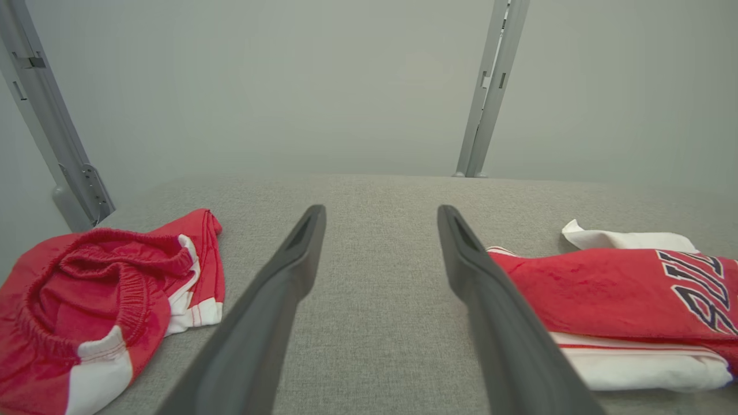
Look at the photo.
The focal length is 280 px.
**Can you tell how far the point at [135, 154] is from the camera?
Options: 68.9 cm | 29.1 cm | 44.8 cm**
68.9 cm

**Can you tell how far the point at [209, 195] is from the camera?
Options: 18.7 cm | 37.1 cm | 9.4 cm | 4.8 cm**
37.1 cm

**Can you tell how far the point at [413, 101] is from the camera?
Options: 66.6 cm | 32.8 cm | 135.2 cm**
66.6 cm

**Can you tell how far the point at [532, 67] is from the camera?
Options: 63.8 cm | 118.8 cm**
63.8 cm

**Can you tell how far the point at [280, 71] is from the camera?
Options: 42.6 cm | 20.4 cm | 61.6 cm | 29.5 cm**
61.6 cm

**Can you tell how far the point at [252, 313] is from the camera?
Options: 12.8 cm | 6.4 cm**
6.4 cm

